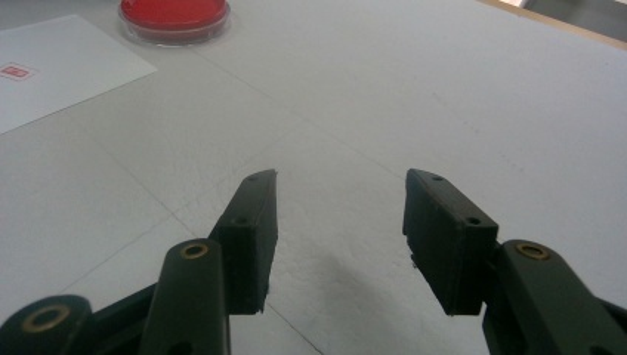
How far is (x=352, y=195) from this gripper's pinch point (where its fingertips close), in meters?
0.047

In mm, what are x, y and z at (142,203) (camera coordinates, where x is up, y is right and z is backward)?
(-12, -76, -143)

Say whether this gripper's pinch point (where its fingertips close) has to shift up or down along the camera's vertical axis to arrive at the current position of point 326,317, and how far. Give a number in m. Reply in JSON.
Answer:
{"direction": "down", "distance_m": 0.046}

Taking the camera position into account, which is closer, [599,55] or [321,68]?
[321,68]

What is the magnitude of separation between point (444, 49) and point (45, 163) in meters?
0.284

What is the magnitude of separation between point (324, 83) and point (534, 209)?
14.4 centimetres

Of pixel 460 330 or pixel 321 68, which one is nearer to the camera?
pixel 460 330

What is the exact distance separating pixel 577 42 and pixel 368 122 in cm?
26.3

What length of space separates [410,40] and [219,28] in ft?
0.515

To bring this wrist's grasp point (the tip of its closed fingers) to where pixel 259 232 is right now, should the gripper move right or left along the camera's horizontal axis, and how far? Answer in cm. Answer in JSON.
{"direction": "left", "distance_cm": 2.1}

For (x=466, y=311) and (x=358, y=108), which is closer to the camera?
(x=466, y=311)

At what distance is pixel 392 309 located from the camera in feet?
0.406

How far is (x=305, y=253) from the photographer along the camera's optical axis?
0.445 feet

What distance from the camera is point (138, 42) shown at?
0.751ft

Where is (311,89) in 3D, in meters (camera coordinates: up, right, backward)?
(0.058, -0.001, -0.213)

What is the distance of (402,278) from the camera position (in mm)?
133

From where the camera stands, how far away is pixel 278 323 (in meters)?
0.116

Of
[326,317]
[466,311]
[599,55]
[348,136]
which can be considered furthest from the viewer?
[599,55]

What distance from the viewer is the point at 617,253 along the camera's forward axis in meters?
0.152

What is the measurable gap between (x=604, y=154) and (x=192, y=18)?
0.950 feet

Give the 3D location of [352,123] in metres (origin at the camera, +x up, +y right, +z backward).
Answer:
(0.032, 0.024, -0.195)

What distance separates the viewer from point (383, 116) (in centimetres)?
20.3

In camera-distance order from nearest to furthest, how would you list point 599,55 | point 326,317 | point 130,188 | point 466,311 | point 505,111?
point 466,311 < point 326,317 < point 130,188 < point 505,111 < point 599,55

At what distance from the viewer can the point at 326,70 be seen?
230 millimetres

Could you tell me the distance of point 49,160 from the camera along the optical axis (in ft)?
0.503

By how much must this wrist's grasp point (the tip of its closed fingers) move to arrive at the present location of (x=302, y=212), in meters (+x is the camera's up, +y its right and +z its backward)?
(-0.010, -0.014, -0.037)
